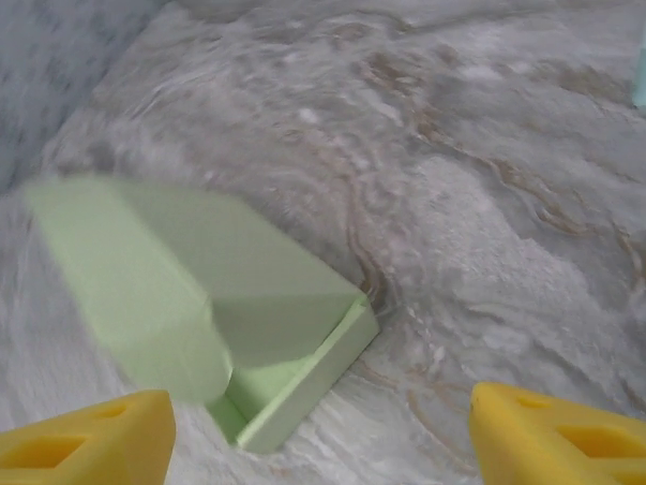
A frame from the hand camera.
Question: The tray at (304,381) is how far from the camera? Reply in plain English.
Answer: Roughly 0.227 m from the viewpoint.

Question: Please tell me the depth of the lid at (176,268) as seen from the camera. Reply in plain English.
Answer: Roughly 0.177 m.

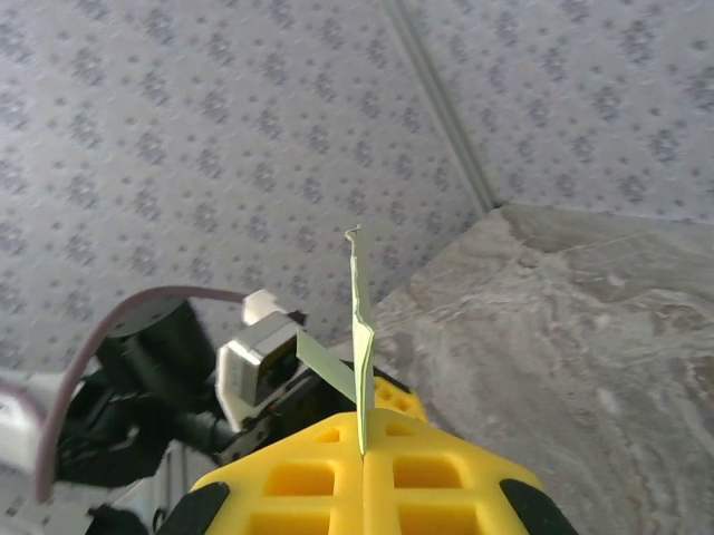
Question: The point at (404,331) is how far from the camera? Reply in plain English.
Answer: Roughly 0.680 m from the viewpoint.

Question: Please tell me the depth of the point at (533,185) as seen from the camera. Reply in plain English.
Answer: Roughly 0.770 m.

